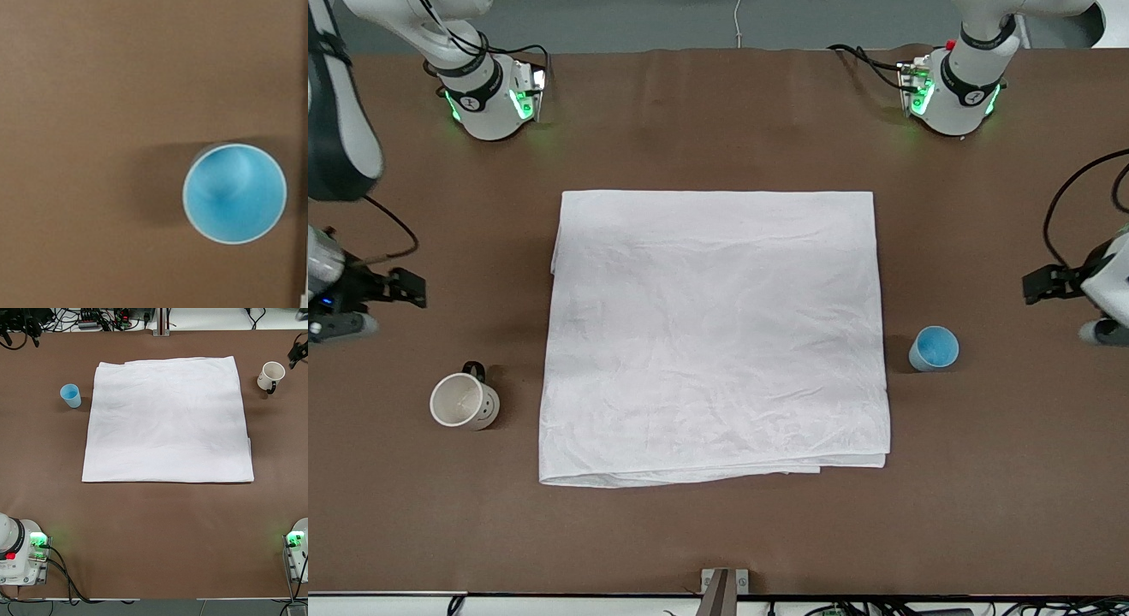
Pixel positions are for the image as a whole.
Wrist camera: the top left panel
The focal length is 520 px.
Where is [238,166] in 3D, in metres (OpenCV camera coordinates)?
(0.074, 0.012, 0.461)

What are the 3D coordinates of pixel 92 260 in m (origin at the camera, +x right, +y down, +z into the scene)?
(-0.059, 0.102, 0.480)

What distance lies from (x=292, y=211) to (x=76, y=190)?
0.652 ft

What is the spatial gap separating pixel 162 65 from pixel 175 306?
0.23 m

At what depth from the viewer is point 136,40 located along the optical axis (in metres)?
0.45

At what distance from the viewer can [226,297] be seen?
1.596ft

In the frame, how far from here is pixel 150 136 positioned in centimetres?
46.0

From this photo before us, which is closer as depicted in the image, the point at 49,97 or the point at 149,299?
the point at 49,97

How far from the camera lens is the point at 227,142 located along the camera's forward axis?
458 millimetres

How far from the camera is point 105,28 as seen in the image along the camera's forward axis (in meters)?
0.45

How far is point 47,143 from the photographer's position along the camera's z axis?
18.15 inches

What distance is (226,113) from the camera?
1.497 feet

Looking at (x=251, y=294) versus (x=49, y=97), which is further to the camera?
(x=251, y=294)

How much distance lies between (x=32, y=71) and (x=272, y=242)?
266 mm

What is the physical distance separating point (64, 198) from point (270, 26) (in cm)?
23.3

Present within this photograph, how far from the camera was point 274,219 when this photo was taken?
389 mm

